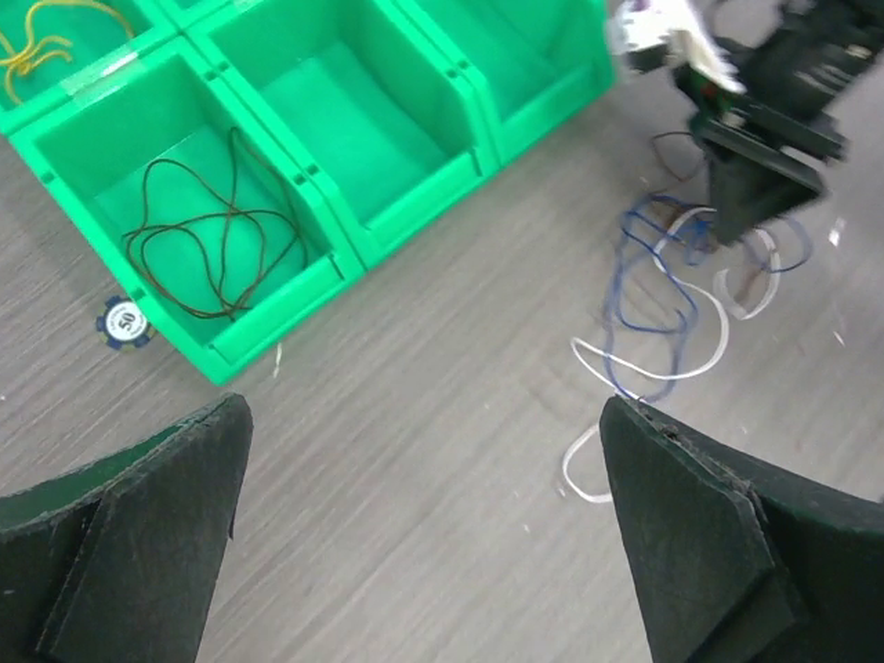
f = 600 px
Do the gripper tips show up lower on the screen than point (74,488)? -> No.
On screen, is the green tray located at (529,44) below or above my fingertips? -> In the photo, the green tray located at (529,44) is above the fingertips.
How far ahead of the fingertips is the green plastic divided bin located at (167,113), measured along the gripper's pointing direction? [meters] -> 0.292 m in the pointing direction.
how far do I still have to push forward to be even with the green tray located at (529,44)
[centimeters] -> About 40.9 cm.
